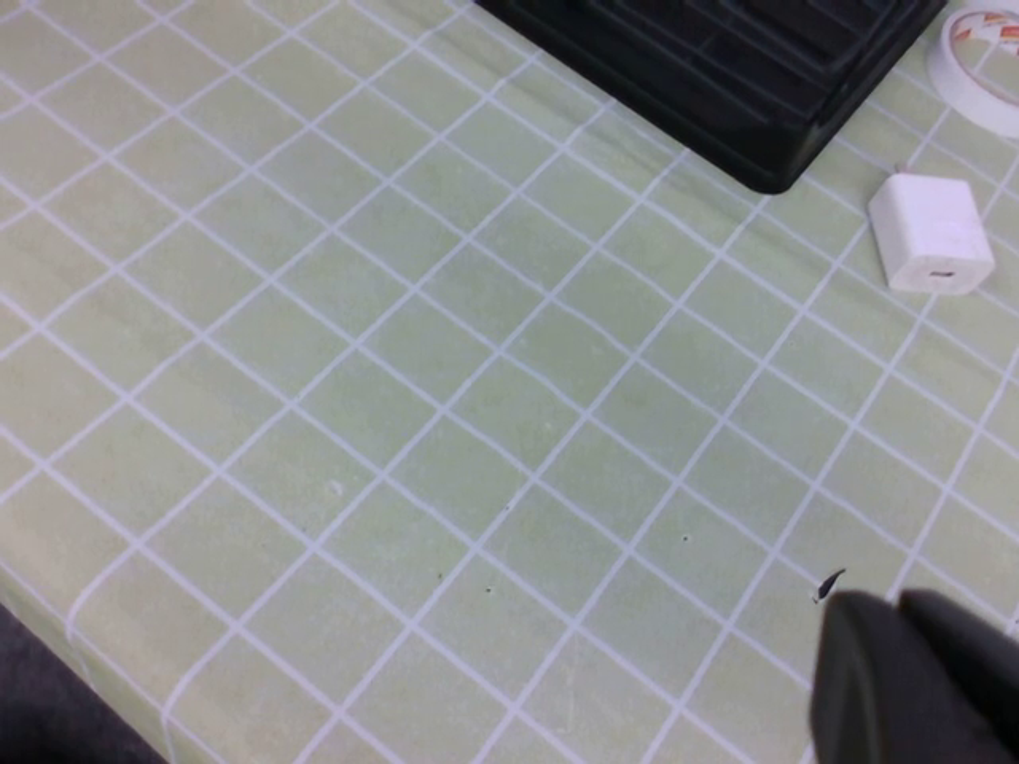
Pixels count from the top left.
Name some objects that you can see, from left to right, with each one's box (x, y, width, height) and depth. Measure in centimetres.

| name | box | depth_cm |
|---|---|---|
| black plastic tray | [478, 0, 469, 194] | 49.2 |
| white power adapter | [868, 172, 127, 122] | 47.2 |
| white tape roll | [927, 0, 92, 138] | 56.7 |

